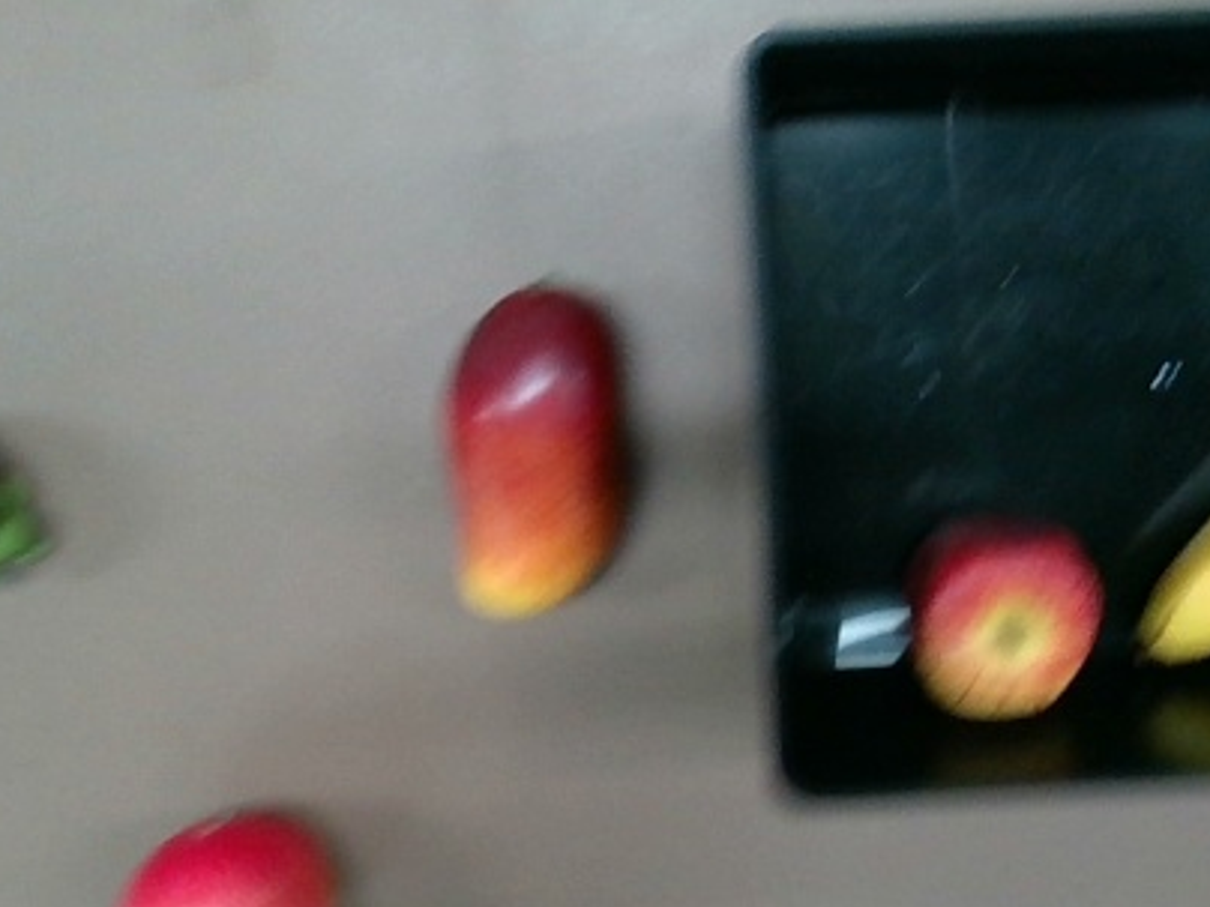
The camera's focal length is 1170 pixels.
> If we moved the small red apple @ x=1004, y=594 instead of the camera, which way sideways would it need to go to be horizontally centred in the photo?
left
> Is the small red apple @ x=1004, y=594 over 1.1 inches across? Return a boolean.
true
